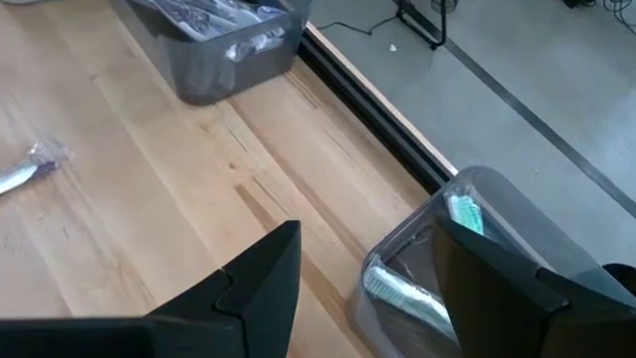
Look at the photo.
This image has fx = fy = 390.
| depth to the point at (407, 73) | 168.8cm. |
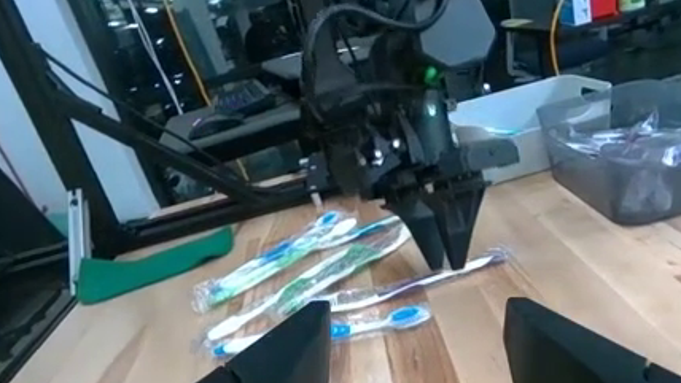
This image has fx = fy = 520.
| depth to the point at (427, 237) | 46.6cm. |
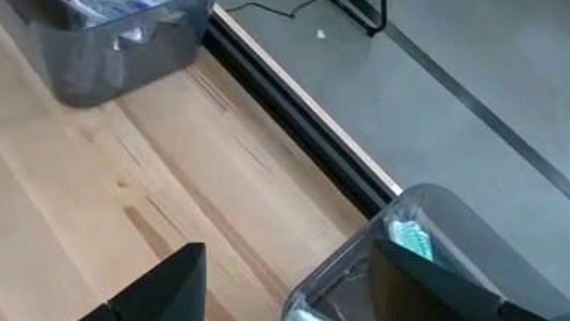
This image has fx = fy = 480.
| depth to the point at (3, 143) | 31.4cm. |
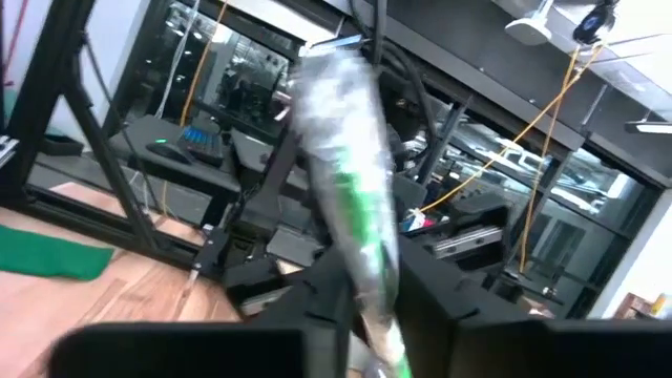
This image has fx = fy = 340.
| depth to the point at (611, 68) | 347.7cm. |
